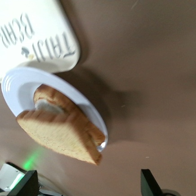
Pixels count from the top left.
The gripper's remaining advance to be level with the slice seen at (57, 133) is 0.099 m.
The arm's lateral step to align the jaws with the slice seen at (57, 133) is 0.053 m left.
